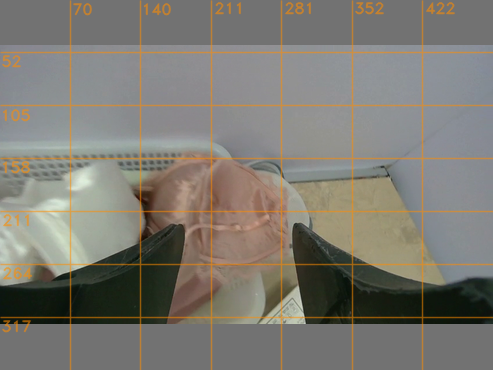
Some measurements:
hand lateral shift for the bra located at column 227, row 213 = 21 millimetres to the left
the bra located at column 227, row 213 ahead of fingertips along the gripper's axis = 103 millimetres
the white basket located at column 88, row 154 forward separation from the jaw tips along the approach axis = 173 millimetres
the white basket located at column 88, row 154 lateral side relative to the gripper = left
